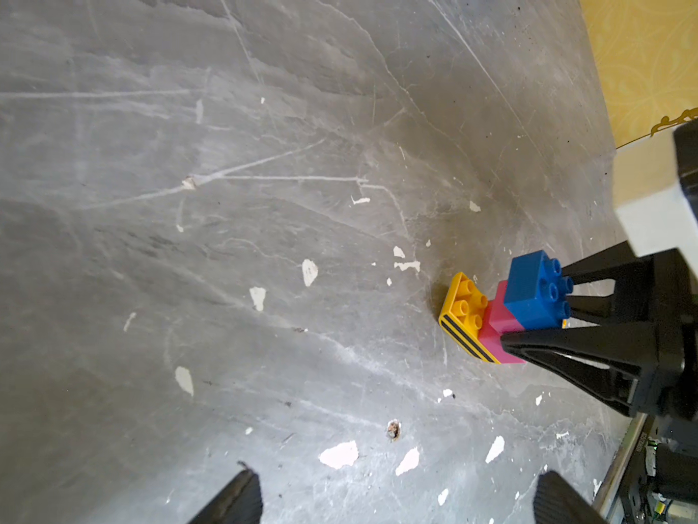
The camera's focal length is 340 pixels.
Moving straight along its axis, the tool tip reaches the level of the blue square brick at (534,290) after 108 mm.
To line the gripper up with the blue square brick at (534,290), it should move 78 mm to the right and 6 mm up.
